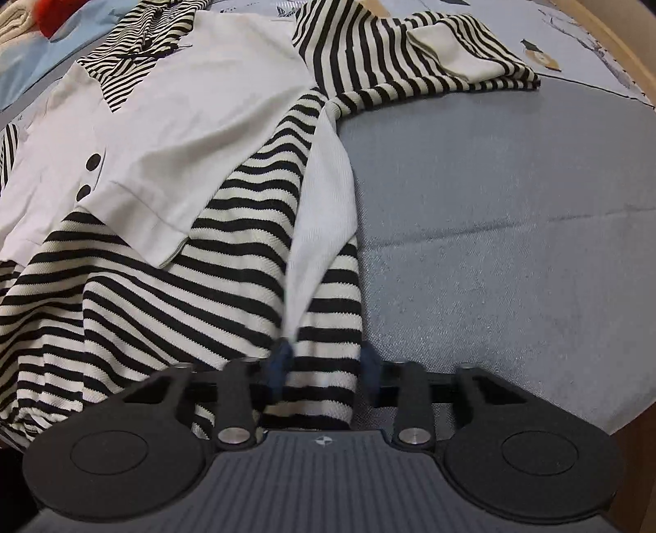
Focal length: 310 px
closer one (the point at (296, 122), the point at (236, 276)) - the point at (236, 276)
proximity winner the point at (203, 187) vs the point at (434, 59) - the point at (203, 187)
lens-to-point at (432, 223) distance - 194 millimeters
